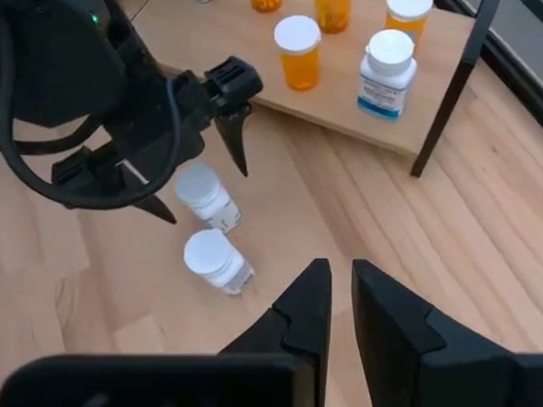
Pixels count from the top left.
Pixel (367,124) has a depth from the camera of 0.400 metres.
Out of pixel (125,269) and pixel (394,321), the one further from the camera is pixel (125,269).
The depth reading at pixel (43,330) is 0.417 metres.
